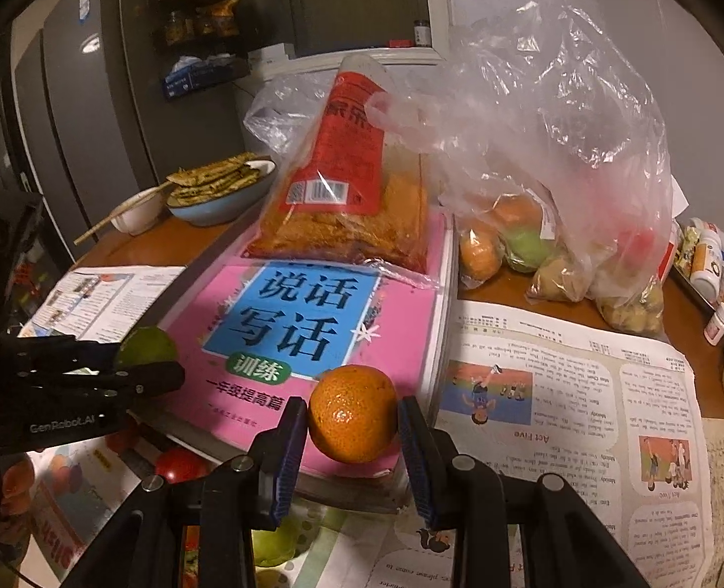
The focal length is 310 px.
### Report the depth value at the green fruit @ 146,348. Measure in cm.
I'd say 15.7 cm.

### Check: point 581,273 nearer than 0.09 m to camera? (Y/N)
N

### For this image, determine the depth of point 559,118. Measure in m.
It's about 0.151 m away.

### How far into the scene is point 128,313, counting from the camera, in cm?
I'd estimate 27.0 cm.

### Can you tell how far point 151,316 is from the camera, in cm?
21.1 cm, roughly.

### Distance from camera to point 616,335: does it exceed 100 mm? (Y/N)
Y

